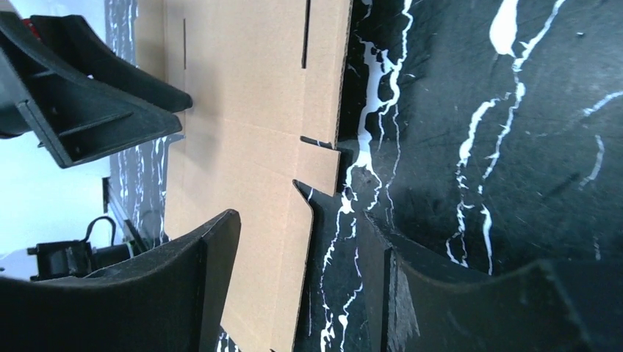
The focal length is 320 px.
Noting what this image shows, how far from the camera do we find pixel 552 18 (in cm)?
10.2

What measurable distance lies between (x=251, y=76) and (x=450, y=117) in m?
0.158

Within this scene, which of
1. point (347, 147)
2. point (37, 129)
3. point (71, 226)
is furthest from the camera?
point (71, 226)

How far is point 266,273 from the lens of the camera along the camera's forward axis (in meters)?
0.239

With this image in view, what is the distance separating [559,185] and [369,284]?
0.234ft

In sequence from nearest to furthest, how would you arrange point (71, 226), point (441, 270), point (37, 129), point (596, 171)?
1. point (441, 270)
2. point (596, 171)
3. point (37, 129)
4. point (71, 226)

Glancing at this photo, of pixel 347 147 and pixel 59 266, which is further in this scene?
pixel 59 266

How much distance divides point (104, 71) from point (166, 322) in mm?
296

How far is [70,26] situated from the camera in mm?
270

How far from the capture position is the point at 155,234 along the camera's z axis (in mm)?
478

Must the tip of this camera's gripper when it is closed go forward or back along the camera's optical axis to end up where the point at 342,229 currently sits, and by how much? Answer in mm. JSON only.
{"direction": "forward", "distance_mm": 32}

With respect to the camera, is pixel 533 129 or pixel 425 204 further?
pixel 425 204

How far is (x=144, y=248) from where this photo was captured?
0.541m

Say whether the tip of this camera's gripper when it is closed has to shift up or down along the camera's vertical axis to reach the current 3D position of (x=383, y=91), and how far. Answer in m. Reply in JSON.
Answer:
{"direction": "up", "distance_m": 0.060}

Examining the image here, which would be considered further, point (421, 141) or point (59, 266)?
point (59, 266)

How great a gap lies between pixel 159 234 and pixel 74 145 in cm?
25.8

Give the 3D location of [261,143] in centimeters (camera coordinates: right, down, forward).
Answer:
(-3.7, -2.6, 23.5)

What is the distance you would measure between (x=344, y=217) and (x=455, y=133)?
76 mm

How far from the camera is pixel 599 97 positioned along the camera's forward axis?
9.5 cm

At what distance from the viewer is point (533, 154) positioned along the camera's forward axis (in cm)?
10.9

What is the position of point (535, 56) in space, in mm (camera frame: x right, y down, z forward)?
(75, -41, 106)

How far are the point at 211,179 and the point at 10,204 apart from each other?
2.121ft

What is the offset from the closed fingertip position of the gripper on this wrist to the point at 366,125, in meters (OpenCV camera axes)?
(0.036, -0.045, 0.013)

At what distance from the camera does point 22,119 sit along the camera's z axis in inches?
9.28

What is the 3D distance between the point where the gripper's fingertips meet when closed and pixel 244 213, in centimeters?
12.2

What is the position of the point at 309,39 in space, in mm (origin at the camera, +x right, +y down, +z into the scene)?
(-1, -83, 188)

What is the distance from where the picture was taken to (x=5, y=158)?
0.629m
